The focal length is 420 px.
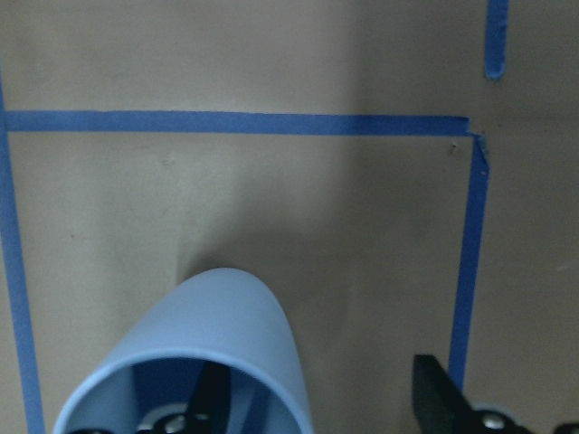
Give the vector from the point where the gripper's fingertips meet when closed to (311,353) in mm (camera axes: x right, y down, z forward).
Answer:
(-2, 17, 72)

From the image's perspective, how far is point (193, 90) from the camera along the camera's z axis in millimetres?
201

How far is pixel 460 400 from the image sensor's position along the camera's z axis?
119 mm

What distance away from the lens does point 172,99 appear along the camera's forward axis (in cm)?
20.1

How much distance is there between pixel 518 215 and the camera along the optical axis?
0.713ft

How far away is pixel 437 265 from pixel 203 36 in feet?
0.538

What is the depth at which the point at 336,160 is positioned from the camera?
0.686 feet

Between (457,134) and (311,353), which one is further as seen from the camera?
(311,353)

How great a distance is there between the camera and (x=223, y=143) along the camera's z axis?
20.6 cm

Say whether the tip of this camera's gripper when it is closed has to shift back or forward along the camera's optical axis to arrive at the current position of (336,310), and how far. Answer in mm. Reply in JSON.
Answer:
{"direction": "forward", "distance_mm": 66}

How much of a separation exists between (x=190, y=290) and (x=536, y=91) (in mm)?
189

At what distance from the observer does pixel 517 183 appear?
0.214m

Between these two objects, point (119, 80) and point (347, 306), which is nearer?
point (119, 80)

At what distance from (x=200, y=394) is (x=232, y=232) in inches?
4.06

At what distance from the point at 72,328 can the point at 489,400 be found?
9.38 inches

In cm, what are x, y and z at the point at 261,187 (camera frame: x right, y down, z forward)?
(-1.6, -1.5, 21.1)

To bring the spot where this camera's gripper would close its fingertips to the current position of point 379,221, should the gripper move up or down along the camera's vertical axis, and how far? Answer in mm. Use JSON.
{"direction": "up", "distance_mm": 56}

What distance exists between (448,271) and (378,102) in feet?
0.316

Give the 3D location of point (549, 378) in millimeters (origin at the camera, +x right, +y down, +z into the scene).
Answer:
(147, 93, 239)

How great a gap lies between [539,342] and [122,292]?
23.1 cm

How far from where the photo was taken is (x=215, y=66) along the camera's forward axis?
19.8cm

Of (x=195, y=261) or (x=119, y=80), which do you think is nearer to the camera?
(x=119, y=80)

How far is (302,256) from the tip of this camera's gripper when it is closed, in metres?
0.070

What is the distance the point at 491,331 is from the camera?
9.12 inches

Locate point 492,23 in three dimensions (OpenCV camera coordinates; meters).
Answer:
(0.094, -0.091, 0.196)
